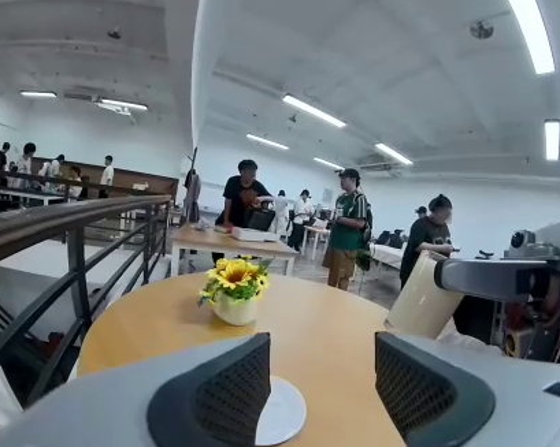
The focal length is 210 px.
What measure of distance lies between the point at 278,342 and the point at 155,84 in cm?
574.6

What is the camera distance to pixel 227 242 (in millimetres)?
1663

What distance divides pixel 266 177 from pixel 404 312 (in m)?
6.62

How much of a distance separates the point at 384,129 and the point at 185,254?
498.3 cm

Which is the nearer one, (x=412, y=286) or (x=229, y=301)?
(x=412, y=286)

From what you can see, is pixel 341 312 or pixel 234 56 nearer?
pixel 341 312

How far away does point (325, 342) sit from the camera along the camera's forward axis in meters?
0.52

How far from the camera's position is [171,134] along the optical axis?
5747 mm

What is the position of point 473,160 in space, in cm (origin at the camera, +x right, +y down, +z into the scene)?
(452.9, -163.4, 354.3)

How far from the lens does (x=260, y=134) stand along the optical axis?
6127 millimetres

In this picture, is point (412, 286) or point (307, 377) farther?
point (307, 377)

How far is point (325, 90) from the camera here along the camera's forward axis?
3684 mm

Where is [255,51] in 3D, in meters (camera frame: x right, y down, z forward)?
(-0.531, -2.873, 2.980)

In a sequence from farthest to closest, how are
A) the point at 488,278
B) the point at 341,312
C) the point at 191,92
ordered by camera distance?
the point at 191,92, the point at 341,312, the point at 488,278

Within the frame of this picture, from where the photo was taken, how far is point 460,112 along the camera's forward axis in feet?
9.12

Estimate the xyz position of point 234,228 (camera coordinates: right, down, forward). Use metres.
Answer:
(-0.418, 0.049, 1.932)

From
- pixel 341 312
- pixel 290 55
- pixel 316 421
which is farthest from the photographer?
pixel 290 55

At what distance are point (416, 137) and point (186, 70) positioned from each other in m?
5.05

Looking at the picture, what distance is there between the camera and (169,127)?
5663mm

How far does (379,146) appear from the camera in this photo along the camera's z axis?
156.65 inches

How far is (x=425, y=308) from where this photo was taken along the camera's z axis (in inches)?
5.80

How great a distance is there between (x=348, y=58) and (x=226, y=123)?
4152 mm

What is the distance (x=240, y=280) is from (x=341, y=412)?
39.9 centimetres
